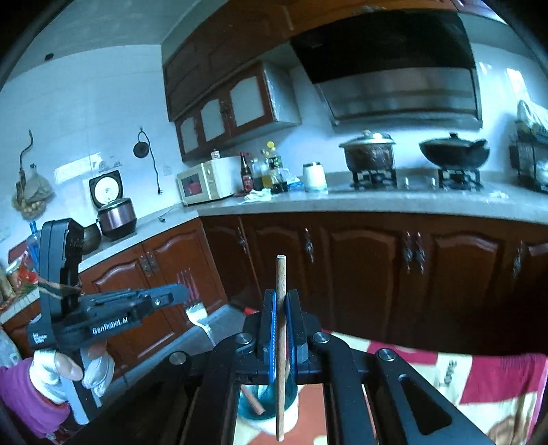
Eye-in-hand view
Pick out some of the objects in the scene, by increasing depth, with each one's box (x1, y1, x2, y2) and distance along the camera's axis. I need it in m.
- white canister: [238, 379, 299, 435]; 0.233 m
- gas stove: [329, 169, 489, 193]; 0.637 m
- metal cooking pot: [339, 130, 395, 173]; 0.711 m
- white canister: [303, 162, 327, 192]; 0.907 m
- metal cooking pot: [97, 198, 137, 241]; 0.941 m
- dark glass bottle: [239, 152, 253, 193]; 1.295 m
- white microwave: [176, 156, 242, 205]; 1.380 m

